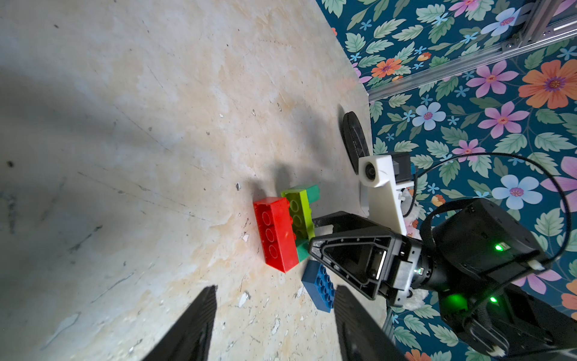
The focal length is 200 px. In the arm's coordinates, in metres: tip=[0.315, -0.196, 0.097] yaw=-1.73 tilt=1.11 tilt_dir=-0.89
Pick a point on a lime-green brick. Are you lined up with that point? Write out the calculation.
Lime-green brick: at (299, 209)
Where the gripper would land, going straight down: (185, 276)
Offset right in the image ≈ 0.097 m
Offset up in the image ≈ 0.051 m
Image right, in the arm's axes = (cos(yaw), sin(yaw)) = (cos(-1.73), sin(-1.73)) = (-0.159, -0.987)
Image up, in the arm's axes = (-sin(yaw), cos(yaw)) = (0.987, -0.159)
Move = offset right × image right + offset up × image up = 0.097 × (-0.159, -0.987) + 0.051 × (0.987, -0.159) = (0.035, -0.104) m
Target = tip + move = (0.315, -0.196) + (0.035, -0.104) = (0.350, -0.300) m
Length of the move = √(0.035² + (-0.104)²) = 0.110 m
Lined up (within 0.02 m)? 0.110 ≥ 0.02, so no
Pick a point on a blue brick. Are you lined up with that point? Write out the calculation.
Blue brick: at (317, 282)
Where the gripper would land, going straight down: (185, 276)
Offset right in the image ≈ 0.167 m
Offset up in the image ≈ -0.027 m
Image right, in the arm's axes = (cos(yaw), sin(yaw)) = (cos(-1.73), sin(-1.73)) = (-0.159, -0.987)
Image up, in the arm's axes = (-sin(yaw), cos(yaw)) = (0.987, -0.159)
Move = offset right × image right + offset up × image up = 0.167 × (-0.159, -0.987) + (-0.027) × (0.987, -0.159) = (-0.053, -0.161) m
Target = tip + move = (0.315, -0.196) + (-0.053, -0.161) = (0.262, -0.357) m
Length of the move = √((-0.053)² + (-0.161)²) = 0.169 m
Lined up (within 0.02 m)? 0.169 ≥ 0.02, so no
